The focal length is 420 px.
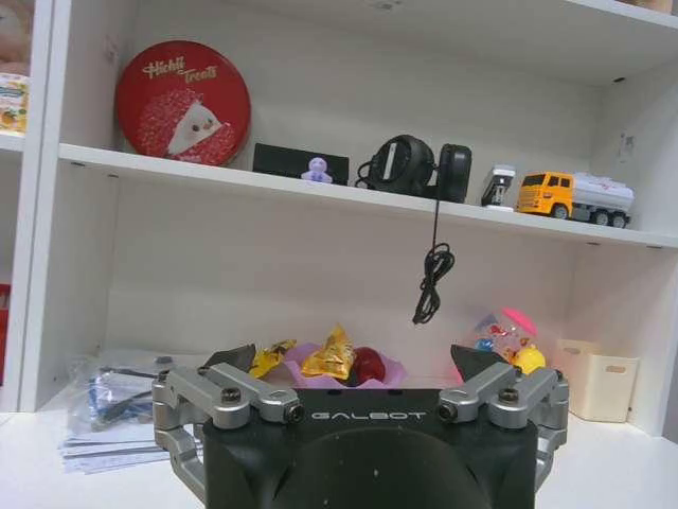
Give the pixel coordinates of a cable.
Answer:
[429, 280]

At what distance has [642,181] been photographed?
2.459 ft

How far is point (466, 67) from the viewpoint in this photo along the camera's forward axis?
31.67 inches

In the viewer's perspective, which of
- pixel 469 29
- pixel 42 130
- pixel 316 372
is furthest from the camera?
pixel 469 29

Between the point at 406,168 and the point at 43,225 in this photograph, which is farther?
the point at 406,168

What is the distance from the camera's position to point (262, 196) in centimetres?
68.7

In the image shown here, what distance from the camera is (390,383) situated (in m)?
0.654

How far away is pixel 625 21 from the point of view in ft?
2.052

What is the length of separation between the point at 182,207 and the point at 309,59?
0.350 metres

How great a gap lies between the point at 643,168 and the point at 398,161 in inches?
19.35

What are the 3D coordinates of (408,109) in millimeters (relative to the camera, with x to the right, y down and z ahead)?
(137, -283, 791)

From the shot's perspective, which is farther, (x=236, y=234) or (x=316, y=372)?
(x=236, y=234)

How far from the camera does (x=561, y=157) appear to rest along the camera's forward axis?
860 mm

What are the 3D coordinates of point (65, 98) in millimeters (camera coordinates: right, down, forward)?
(-323, -190, 487)

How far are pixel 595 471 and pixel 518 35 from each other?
678 mm

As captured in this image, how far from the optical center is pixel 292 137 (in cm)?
75.5

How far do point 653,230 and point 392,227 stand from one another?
1.482 ft

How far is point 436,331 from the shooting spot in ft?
2.763
